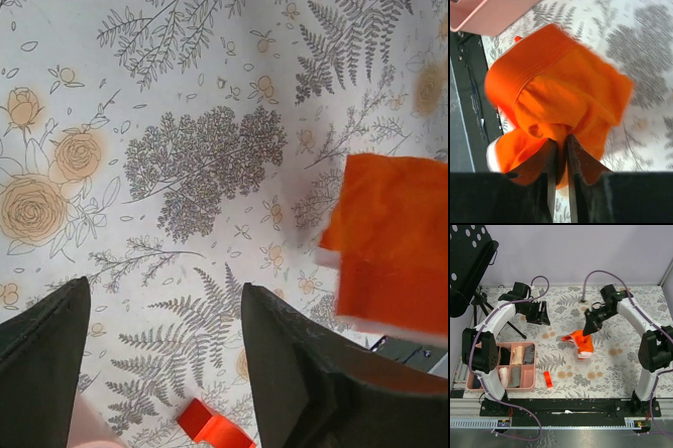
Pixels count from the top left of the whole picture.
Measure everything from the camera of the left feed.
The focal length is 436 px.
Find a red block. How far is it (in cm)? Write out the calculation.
Location: (214, 430)
Opposite edges: (208, 444), (227, 417)
Apparent size = sqrt((227 - 208)**2 + (444 - 417)**2) = 33 px
True size ~ 2.8 cm
Depth = focal length * true size / apparent size = 436 * 2.8 / 33 = 37.0 cm
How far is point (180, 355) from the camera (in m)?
0.337
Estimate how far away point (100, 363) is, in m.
0.301
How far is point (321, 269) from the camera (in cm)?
39.2
